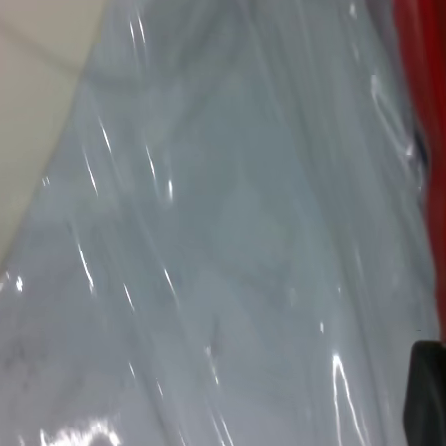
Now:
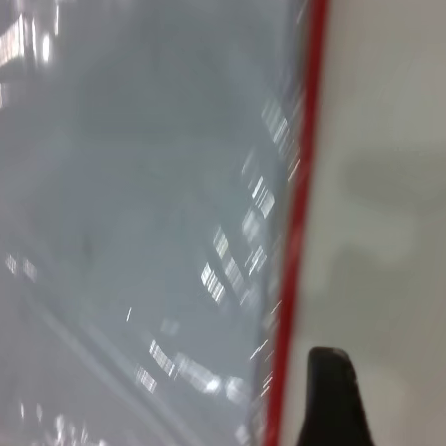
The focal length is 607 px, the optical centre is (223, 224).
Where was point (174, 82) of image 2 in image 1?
[381, 54]
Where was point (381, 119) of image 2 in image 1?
out of view
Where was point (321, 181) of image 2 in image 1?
out of view
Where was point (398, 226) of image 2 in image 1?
out of view
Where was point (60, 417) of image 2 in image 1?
out of view
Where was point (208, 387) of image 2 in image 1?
out of view
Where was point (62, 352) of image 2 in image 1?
[162, 406]
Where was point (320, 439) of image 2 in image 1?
on the gripper
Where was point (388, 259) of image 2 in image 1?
out of view
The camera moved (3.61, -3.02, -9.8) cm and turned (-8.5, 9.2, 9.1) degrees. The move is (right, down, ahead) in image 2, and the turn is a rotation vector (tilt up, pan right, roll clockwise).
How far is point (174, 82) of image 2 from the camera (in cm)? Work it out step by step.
Same point in image 1: (381, 54)
Lens distortion: small
Corrected for the turn = (381, 54) rotated by (8.5, -9.2, -9.1) degrees = (250, -58)
Parallax in y = -58 − 82 = -140 px
Pixels from centre = -58 − 224 = -282 px
Depth = (focal length × move down − pixels from centre × move ahead) ÷ parallax = (607 × (-3.02) − (-282) × (-9.8)) ÷ (-140) = (-1833.14 − 2763.6) ÷ (-140) = -4596.74 ÷ (-140) = 32.8 cm
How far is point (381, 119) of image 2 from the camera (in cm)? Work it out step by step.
Same point in image 1: out of view, so can't triangulate
Depth ≈ 31.8 cm
